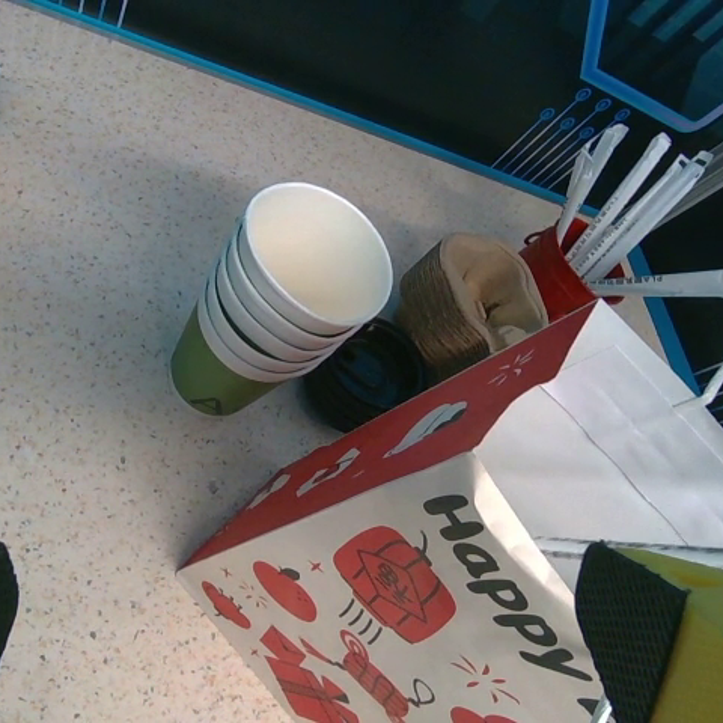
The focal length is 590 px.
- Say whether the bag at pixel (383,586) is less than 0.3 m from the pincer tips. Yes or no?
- yes
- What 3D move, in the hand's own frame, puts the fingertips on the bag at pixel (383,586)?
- right by 0.033 m, down by 0.101 m, forward by 0.089 m
